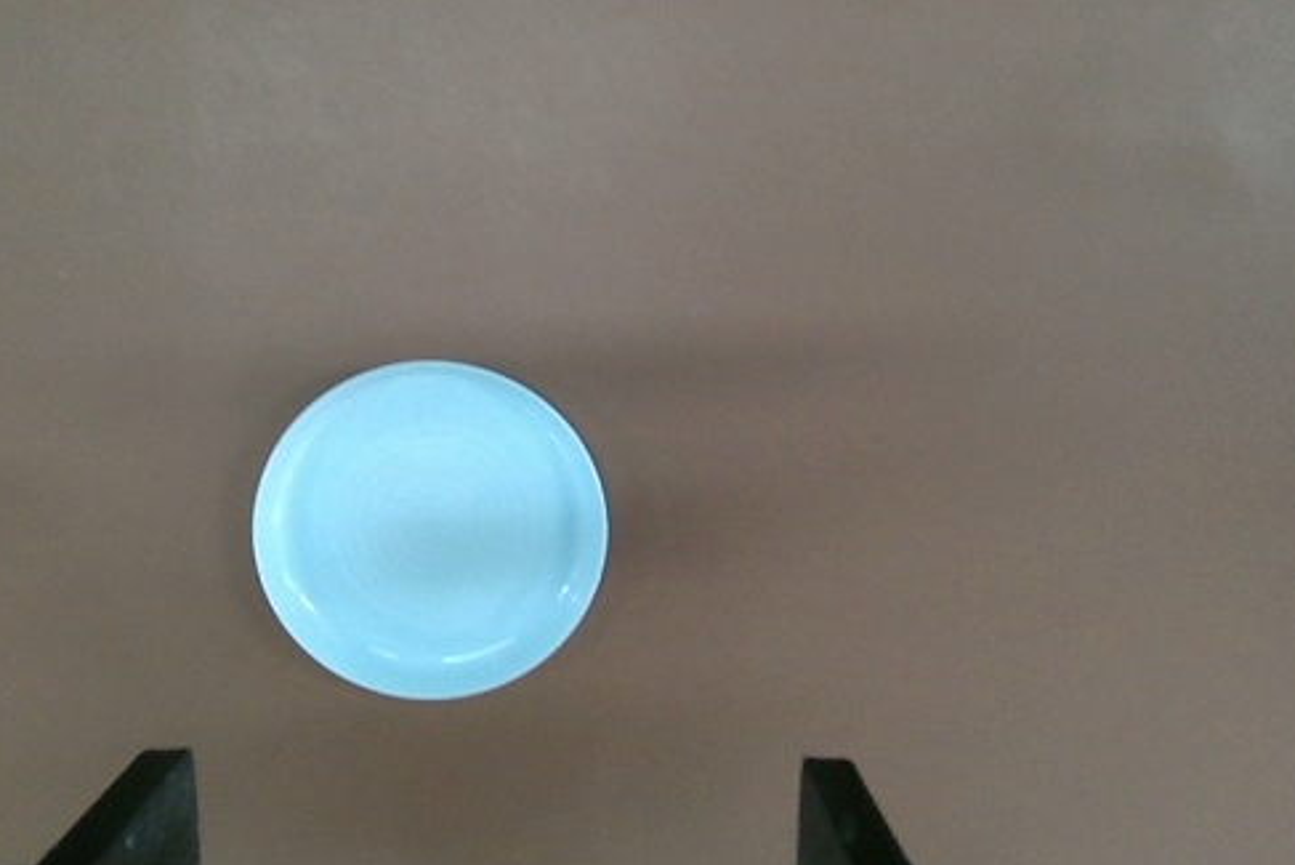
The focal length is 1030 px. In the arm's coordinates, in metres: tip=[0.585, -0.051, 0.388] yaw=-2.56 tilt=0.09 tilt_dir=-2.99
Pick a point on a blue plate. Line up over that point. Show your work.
Blue plate: at (429, 533)
Going straight down, the gripper lands at: (484, 407)
Gap right in the image ≈ -0.032 m
Gap up in the image ≈ -0.069 m
Image right, in the arm's axes = (cos(yaw), sin(yaw)) = (cos(-2.56), sin(-2.56)) = (-0.836, -0.549)
Image up, in the arm's axes = (-sin(yaw), cos(yaw)) = (0.549, -0.836)
Move = gap right * image right + gap up * image up = -0.032 * (-0.836, -0.549) + (-0.069) * (0.549, -0.836) = (-0.011, 0.075) m
Target = tip + move = (0.585, -0.051) + (-0.011, 0.075) = (0.574, 0.024) m
Length of the move = sqrt((-0.011)^2 + 0.075^2) = 0.076 m
Lined up to begin with (within 0.02 m)? 0.076 >= 0.02, so no
